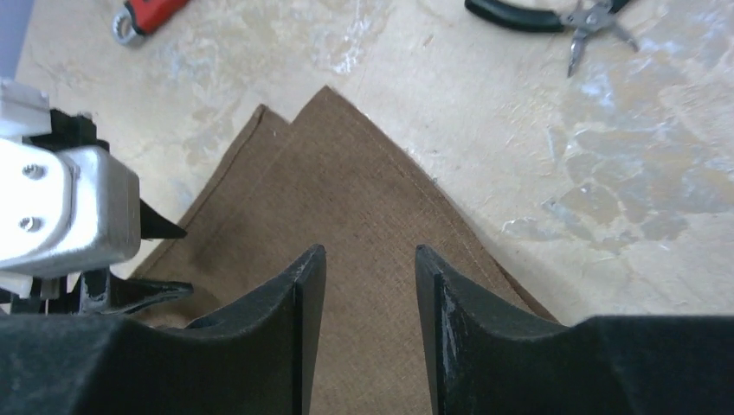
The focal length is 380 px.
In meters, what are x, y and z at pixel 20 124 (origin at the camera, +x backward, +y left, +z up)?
(-0.133, 0.126, 0.032)

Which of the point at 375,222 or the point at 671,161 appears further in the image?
the point at 375,222

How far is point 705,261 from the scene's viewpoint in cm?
19.4

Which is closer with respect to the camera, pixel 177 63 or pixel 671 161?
pixel 671 161

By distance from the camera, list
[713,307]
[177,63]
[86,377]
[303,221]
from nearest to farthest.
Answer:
[86,377]
[713,307]
[303,221]
[177,63]

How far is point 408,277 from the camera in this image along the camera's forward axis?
249 mm

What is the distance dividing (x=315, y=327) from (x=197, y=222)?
24.3cm

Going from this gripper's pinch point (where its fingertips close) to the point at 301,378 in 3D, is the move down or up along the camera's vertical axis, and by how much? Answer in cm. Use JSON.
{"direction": "down", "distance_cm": 2.6}

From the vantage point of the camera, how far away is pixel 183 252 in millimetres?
321

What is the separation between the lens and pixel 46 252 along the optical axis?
131 millimetres

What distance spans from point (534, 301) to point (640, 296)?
0.06 metres

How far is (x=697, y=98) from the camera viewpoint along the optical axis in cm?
19.3

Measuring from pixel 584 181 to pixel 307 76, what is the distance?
0.653 feet

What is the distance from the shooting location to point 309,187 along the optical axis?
27.4cm

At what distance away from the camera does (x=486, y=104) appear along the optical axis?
231mm

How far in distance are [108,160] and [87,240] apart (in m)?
0.03

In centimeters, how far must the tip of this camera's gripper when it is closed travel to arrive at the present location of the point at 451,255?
10.1

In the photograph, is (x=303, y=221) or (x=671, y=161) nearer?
(x=671, y=161)

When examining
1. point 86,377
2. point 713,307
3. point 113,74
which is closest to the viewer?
point 86,377

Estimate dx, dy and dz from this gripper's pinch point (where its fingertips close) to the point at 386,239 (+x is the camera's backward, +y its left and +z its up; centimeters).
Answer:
(-10.5, -1.0, -0.2)

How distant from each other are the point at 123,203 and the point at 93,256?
0.02 meters

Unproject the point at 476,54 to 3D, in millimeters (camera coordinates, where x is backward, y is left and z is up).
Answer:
(-232, -64, 99)

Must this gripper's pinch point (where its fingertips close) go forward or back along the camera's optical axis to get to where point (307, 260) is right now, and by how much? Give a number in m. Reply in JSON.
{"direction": "back", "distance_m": 0.029}

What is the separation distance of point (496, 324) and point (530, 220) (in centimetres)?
16.9

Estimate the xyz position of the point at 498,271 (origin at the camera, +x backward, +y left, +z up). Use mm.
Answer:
(-226, -75, -34)

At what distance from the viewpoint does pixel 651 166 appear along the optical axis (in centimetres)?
20.1

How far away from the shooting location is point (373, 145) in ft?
0.84
